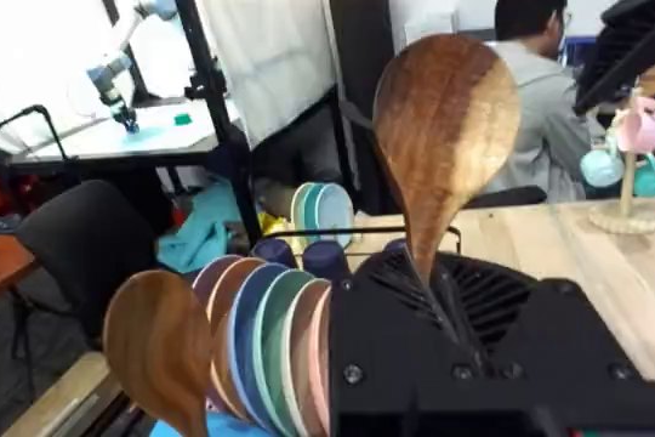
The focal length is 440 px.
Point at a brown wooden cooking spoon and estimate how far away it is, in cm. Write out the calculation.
Position in the image: (158, 328)
Opposite edges: (153, 414), (161, 270)
Span in pixels = √((161 - 153)² + (414 - 270)²) = 144 px
Actual span ≈ 8.9 cm
Depth = focal length · actual span / span in pixels = 440 · 8.9 / 144 = 27.2 cm
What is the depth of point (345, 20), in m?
2.053
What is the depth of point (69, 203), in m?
1.374
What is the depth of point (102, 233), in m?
1.399
